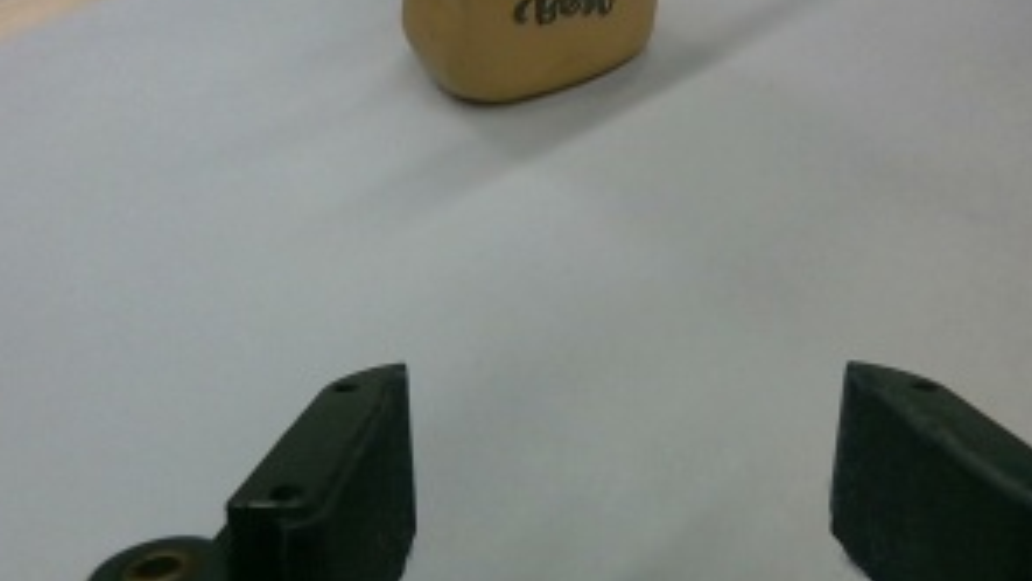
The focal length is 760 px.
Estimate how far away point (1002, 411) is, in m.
0.170
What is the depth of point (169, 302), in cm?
20.8
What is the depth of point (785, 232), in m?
0.208
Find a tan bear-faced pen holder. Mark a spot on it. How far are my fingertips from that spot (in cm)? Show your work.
Where the fingertips would meet: at (627, 414), depth ≈ 11.4 cm
Tan bear-faced pen holder: at (529, 15), depth ≈ 22.2 cm
Forward = object depth − fingertip depth = 22.2 − 11.4 = 10.8 cm
Right of the fingertips ≈ -1.9 cm
Down from the fingertips ≈ -11.0 cm
Distance = √(forward² + right² + down²) = √(10.8² + (-1.9)² + (-11.0)²) = 15.5 cm
